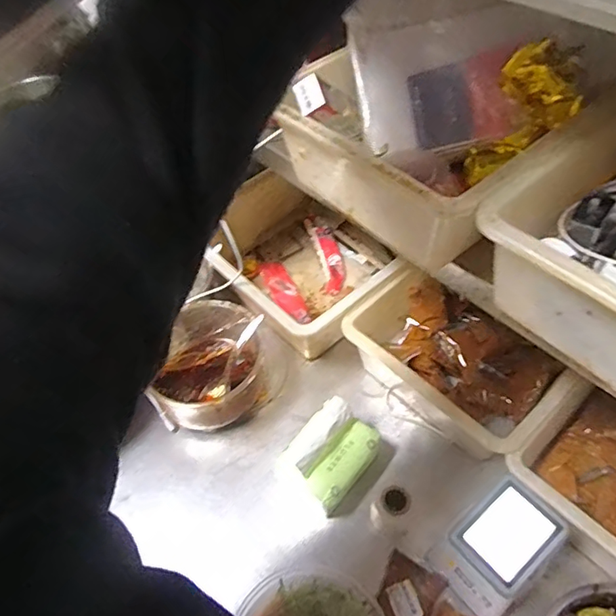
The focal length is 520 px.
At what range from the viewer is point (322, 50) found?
593 millimetres

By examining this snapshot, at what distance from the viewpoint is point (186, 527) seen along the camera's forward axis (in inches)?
26.67

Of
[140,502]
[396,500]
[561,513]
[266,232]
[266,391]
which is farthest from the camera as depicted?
[266,232]

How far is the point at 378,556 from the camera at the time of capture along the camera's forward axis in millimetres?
645

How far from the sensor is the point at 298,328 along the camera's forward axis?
0.710m

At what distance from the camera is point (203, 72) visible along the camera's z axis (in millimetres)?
242

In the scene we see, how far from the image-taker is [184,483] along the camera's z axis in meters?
0.710

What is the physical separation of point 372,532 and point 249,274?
18.90 inches

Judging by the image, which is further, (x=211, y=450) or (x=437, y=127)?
(x=211, y=450)

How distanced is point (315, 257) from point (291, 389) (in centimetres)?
26.5

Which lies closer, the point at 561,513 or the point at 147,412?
the point at 561,513

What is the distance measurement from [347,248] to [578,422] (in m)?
0.472

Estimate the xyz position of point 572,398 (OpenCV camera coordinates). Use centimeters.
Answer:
(34.0, 11.6, 66.5)

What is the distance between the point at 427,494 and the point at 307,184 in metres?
0.432

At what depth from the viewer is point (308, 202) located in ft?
3.238

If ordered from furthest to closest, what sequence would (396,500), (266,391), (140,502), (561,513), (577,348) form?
(266,391)
(140,502)
(396,500)
(561,513)
(577,348)

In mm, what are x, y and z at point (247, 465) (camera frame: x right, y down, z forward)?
(-84, 219, 720)

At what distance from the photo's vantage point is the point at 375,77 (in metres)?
0.617

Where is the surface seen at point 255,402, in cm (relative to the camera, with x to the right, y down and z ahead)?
(-7.8, 14.0, 77.1)

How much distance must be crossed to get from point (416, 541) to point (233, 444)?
0.913 ft

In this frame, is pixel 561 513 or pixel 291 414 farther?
pixel 291 414

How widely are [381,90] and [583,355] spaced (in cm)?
38.0

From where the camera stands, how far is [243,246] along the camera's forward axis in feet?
3.130
